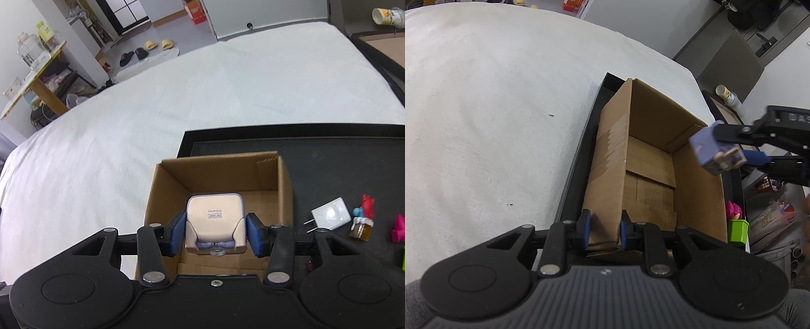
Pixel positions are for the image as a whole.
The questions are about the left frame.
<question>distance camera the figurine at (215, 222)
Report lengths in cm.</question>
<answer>around 12.1 centimeters</answer>
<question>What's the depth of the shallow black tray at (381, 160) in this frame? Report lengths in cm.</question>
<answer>around 23.4 centimeters</answer>
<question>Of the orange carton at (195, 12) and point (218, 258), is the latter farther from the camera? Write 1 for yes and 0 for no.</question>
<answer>0</answer>
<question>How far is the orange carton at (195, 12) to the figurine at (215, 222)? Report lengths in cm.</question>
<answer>around 223.1 centimeters</answer>
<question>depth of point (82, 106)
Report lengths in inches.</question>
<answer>around 28.2 inches</answer>
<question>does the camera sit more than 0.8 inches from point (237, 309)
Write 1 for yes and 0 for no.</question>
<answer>1</answer>
